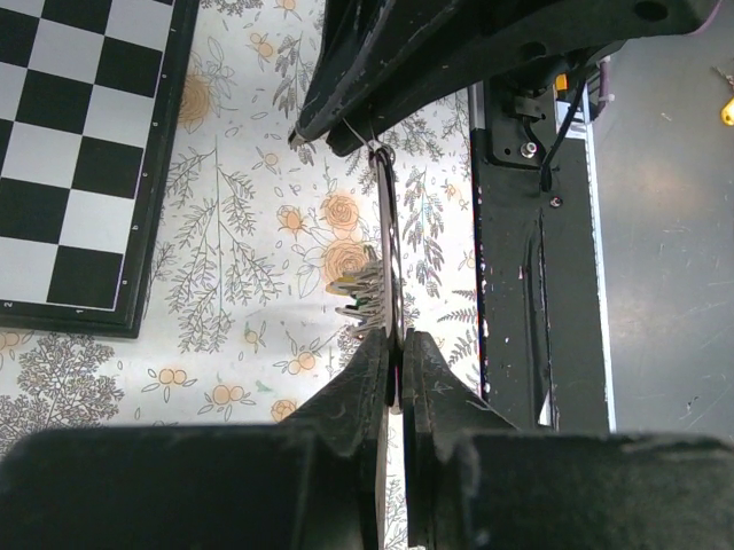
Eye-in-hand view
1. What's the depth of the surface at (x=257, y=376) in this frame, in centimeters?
About 34.8 cm.
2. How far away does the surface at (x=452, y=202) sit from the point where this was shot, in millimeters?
About 413 mm.
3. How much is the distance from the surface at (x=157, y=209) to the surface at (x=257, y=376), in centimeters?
About 12.9 cm.
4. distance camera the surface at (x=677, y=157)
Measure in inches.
About 19.5 in.
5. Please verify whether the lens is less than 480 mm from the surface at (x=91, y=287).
Yes.
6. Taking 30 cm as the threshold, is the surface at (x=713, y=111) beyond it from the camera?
Yes.
